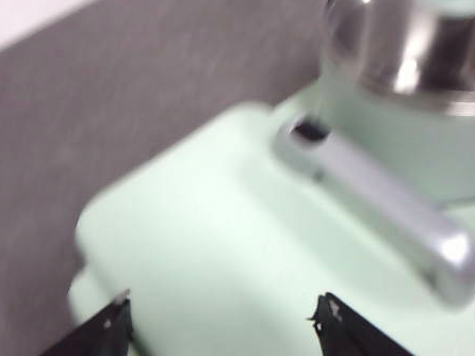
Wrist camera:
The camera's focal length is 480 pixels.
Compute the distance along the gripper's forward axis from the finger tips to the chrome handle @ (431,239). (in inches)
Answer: 4.0in
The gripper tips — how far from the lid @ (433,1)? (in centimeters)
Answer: 24.1cm
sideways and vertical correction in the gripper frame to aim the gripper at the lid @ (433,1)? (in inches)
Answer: Right 4.8in and up 3.1in
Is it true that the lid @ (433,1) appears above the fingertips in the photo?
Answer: Yes
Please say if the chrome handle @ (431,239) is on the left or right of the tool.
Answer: Right
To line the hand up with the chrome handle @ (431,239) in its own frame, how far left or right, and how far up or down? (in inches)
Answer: Right 4.0in and down 1.3in
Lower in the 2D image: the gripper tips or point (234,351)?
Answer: Point (234,351)
